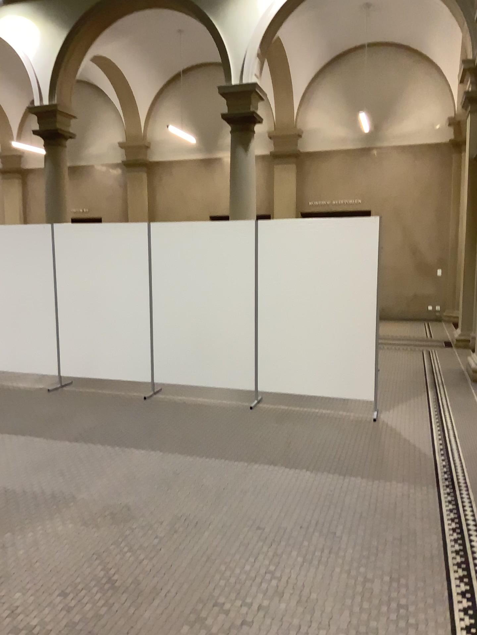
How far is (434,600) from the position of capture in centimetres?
240

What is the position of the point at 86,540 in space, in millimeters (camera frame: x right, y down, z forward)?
(-828, 1268, 2916)

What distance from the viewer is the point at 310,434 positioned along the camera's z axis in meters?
4.50

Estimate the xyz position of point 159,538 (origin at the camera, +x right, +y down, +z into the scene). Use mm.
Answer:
(-436, 1267, 2945)

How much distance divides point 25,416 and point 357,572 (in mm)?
3365

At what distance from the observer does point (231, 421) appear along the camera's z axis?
4770 mm

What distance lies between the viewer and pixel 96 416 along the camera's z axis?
4836mm

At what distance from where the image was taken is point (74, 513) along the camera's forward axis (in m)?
3.22

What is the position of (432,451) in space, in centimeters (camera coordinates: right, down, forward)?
(151, 110, 412)

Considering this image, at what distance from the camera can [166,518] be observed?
3164 millimetres

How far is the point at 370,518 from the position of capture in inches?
124

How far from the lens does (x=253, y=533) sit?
3000 millimetres

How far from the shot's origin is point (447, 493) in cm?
347

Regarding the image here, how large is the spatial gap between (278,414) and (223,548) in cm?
216

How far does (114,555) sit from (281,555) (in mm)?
870
